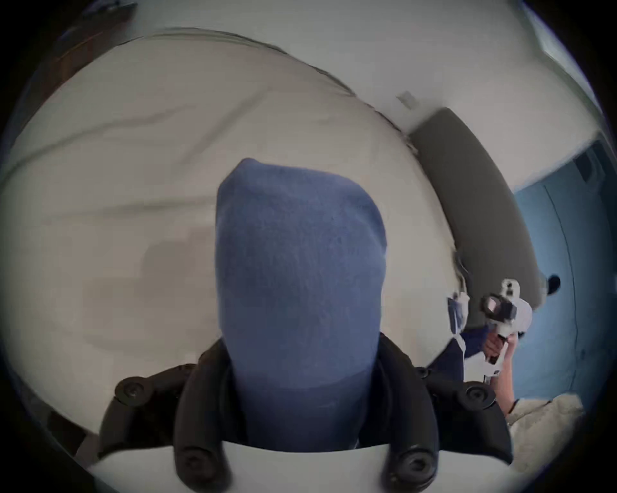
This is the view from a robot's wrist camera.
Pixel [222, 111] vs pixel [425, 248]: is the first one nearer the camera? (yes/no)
Yes
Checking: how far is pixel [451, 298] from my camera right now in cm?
57.2 cm
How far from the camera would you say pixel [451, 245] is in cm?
80.0 cm
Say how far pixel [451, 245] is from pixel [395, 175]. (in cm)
55.7 cm
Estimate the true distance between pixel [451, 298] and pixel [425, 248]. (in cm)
26.7 cm
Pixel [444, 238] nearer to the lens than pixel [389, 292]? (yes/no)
No
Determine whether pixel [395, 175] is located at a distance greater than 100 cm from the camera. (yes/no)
No
